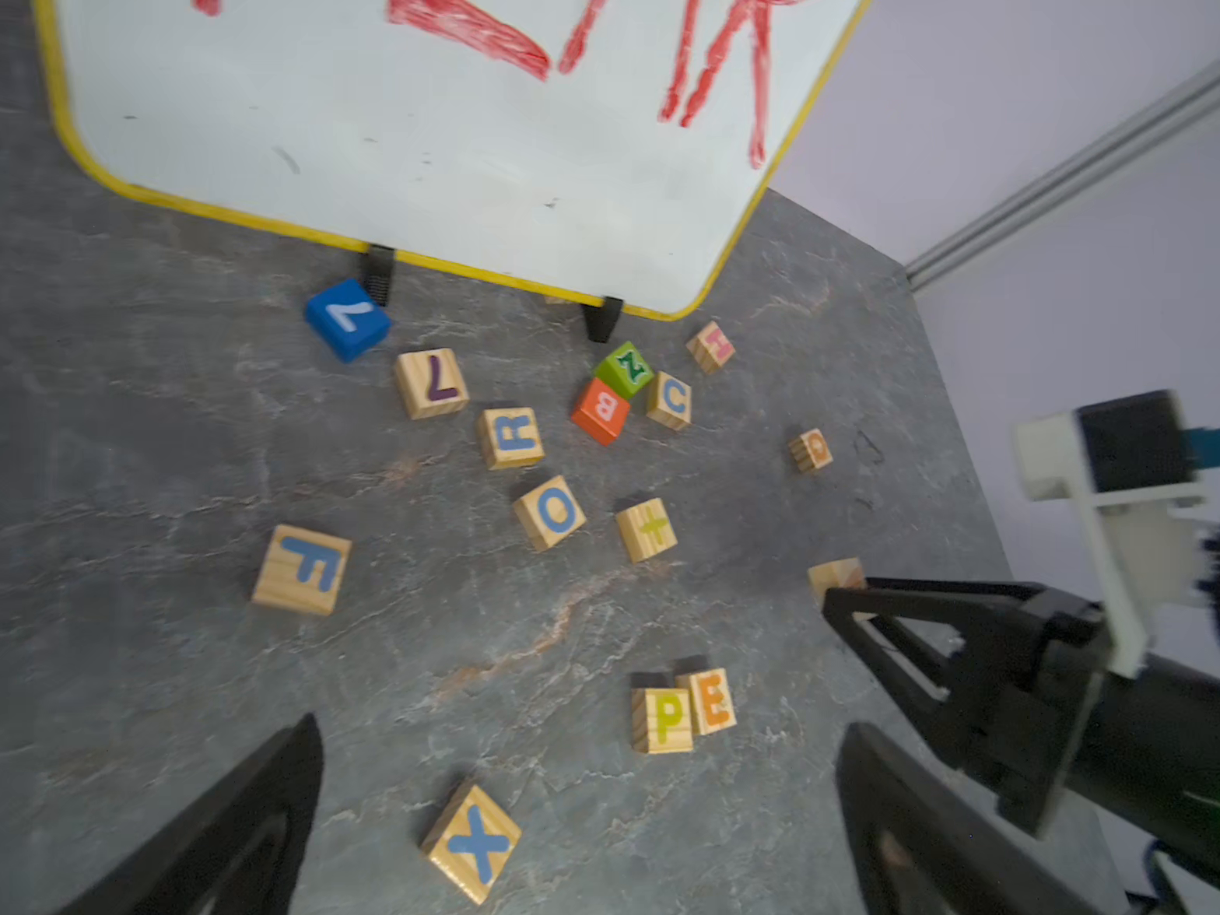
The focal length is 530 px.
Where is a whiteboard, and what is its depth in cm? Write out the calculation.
Location: (404, 124)
Opposite edges: (76, 159), (775, 159)
Size in the image = 775 − 76 = 699 px
Actual size ≈ 36.1 cm
Depth = focal length × actual size / size in the image = 530 × 36.1 / 699 = 27.4 cm
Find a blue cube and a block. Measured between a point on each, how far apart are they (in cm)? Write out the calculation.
Blue cube: pixel (347, 319), depth ≈ 26.8 cm
Block: pixel (471, 841), depth ≈ 22.3 cm
Offset across the image ≈ 23.0 cm
Depth offset = 26.8 − 22.3 = 4.5 cm
Total distance = √(offset across the image² + depth offset²) = √(23.0² + 4.5²) = 23.4 cm
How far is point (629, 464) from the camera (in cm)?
35.8
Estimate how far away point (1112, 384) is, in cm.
60.6
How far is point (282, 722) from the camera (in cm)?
21.4
